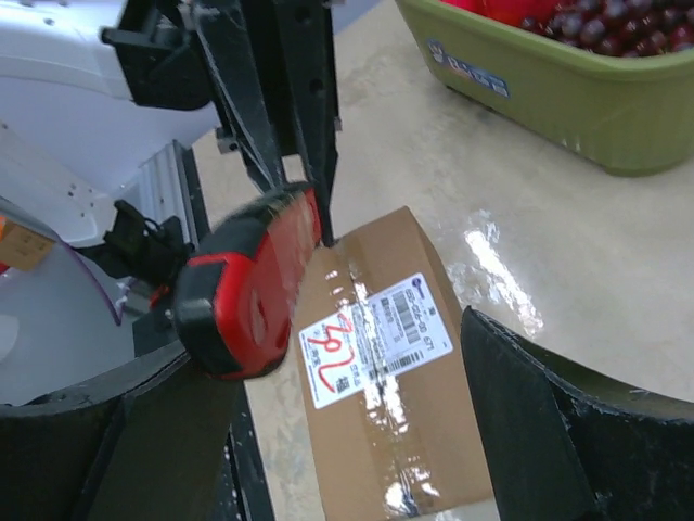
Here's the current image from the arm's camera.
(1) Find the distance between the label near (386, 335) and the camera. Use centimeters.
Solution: 36.5cm
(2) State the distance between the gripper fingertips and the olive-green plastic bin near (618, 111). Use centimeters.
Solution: 30.8cm
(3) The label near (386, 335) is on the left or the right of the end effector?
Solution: right
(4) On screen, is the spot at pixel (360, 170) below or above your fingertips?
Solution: above
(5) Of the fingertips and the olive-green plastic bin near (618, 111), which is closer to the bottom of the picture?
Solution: the fingertips
